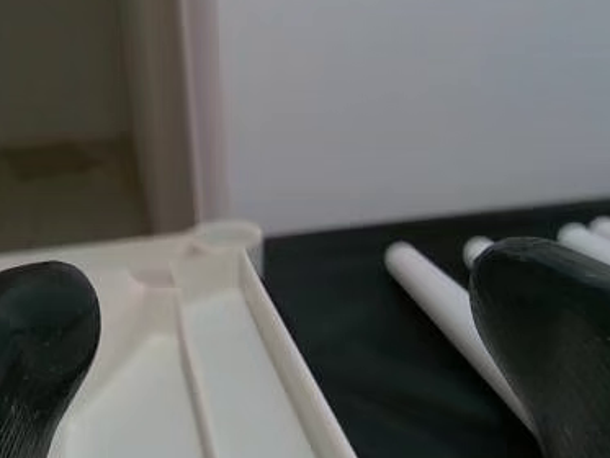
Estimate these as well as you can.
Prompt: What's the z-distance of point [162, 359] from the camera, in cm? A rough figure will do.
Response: 37 cm

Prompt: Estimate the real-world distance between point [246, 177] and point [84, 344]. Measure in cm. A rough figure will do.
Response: 61 cm

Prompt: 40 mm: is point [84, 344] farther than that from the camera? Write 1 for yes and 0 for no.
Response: 1

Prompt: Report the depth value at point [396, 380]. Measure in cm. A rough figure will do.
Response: 37 cm

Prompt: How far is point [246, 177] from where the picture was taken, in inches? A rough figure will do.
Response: 27 in

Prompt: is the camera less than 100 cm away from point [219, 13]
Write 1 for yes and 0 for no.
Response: 1

